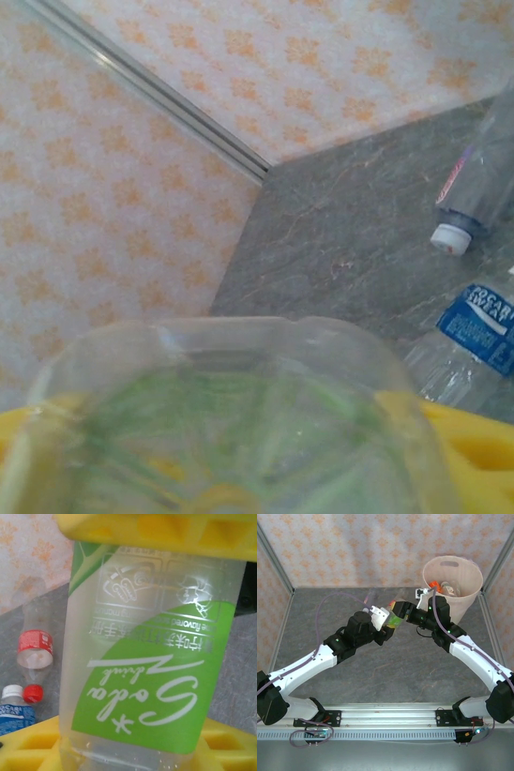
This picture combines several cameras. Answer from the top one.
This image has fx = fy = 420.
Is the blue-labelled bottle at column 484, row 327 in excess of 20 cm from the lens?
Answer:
Yes
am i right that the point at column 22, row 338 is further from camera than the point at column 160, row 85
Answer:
No
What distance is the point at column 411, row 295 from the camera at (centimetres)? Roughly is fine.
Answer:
~45 cm
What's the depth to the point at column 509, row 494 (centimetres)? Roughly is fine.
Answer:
~6 cm
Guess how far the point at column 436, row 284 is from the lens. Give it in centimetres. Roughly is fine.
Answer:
~43 cm
